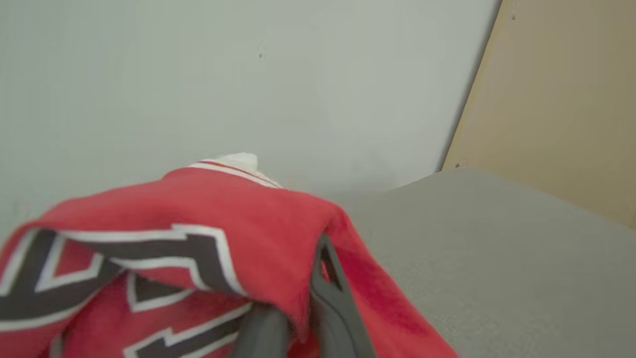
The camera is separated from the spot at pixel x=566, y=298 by 12.0 in.
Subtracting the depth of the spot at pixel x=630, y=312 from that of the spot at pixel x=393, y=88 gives 17.4 in.
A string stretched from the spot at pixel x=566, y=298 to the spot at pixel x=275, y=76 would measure 18.9 in.
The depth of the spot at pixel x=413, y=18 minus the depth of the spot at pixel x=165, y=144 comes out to 8.4 in.
